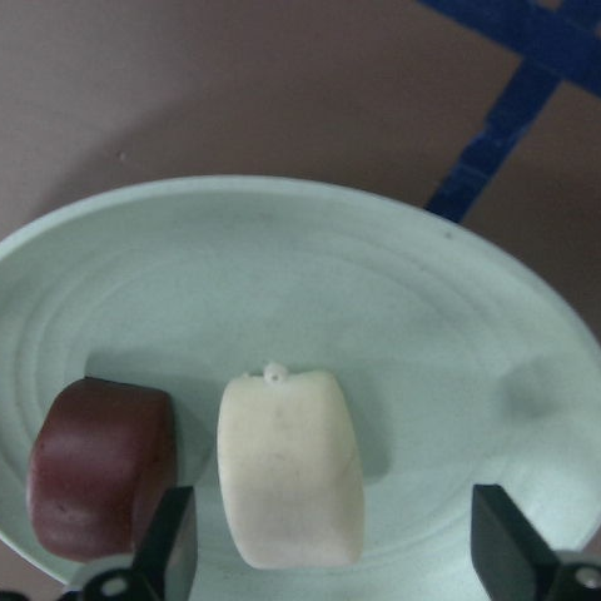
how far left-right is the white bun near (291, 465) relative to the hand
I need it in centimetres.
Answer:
Left: 1.1 centimetres.
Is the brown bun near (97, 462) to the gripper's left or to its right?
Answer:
Left.
